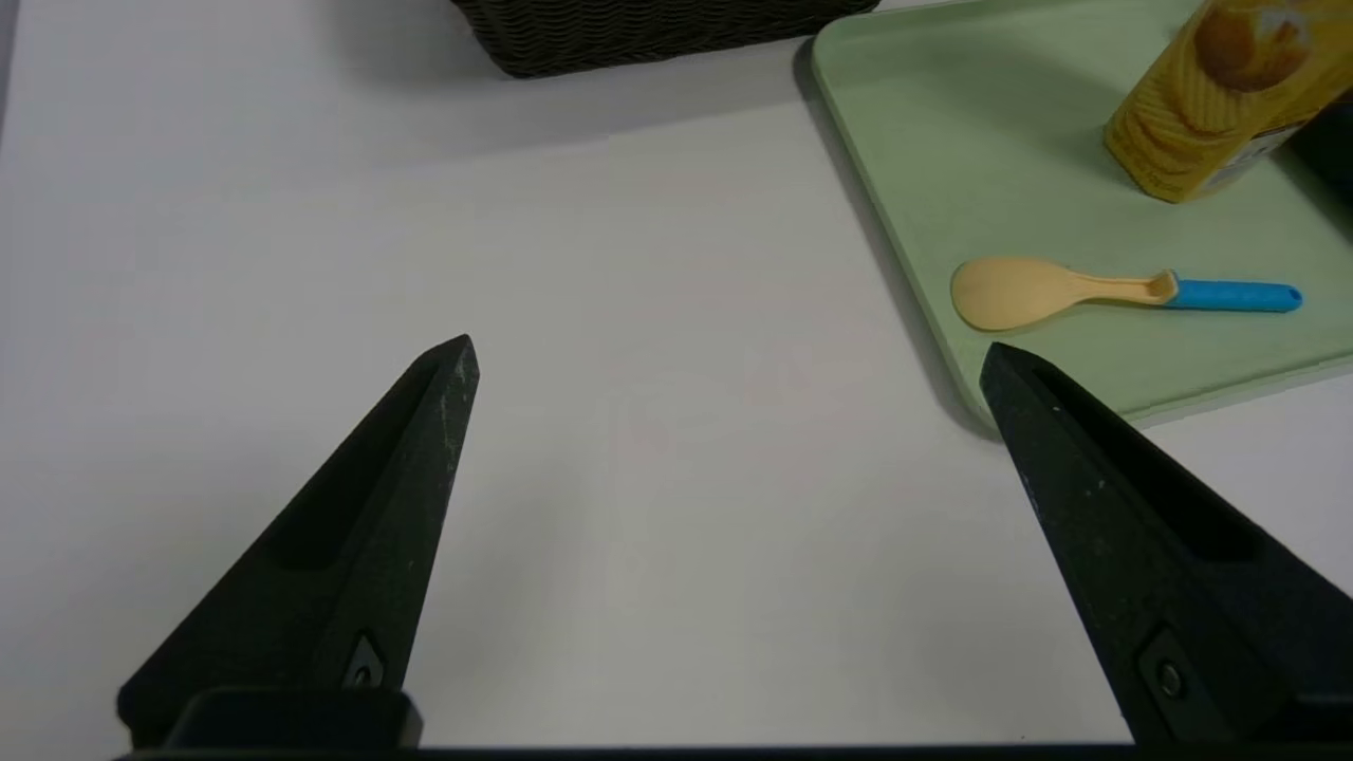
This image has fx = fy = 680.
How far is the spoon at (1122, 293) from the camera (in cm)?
35.0
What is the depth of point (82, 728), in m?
0.247
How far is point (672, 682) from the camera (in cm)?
26.2
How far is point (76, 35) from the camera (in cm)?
37.6
